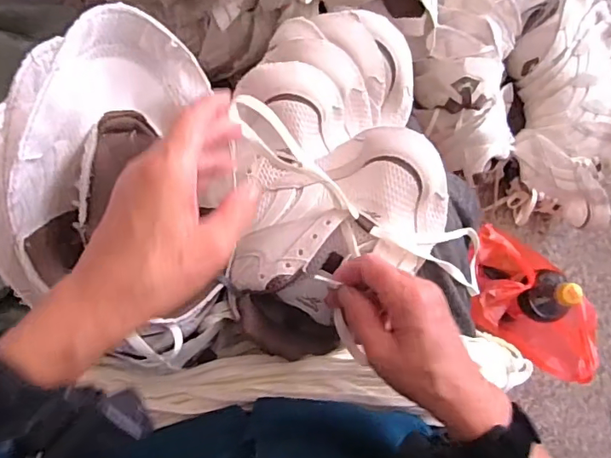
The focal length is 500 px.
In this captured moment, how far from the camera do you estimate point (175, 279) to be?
0.265m

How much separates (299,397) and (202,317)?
0.105 metres

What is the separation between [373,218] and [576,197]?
1.873 feet

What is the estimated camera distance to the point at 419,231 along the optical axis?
40.9 centimetres

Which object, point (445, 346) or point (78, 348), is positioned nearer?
point (78, 348)

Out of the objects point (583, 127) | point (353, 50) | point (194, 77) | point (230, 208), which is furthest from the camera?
point (583, 127)

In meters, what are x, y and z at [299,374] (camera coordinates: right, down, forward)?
(-0.004, 0.125, 0.419)

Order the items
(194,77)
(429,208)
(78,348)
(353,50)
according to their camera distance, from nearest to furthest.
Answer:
(78,348)
(194,77)
(429,208)
(353,50)

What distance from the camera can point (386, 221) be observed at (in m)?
0.394

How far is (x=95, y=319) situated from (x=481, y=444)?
0.242m

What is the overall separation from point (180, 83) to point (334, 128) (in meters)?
0.145

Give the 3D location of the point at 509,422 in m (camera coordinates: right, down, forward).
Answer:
(0.132, 0.125, 0.304)

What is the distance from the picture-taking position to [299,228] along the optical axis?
0.389 metres

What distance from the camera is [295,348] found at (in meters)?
0.417

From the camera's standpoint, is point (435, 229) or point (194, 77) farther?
point (435, 229)

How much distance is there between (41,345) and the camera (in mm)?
245

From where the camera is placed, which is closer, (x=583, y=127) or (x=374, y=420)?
(x=374, y=420)

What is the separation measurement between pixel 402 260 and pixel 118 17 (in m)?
0.258

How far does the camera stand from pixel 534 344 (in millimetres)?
766

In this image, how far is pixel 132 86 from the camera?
35.1cm

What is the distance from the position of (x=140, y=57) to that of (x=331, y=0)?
0.395m

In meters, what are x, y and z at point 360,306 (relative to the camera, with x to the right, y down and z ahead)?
(0.040, 0.055, 0.346)

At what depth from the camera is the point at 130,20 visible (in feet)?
1.052
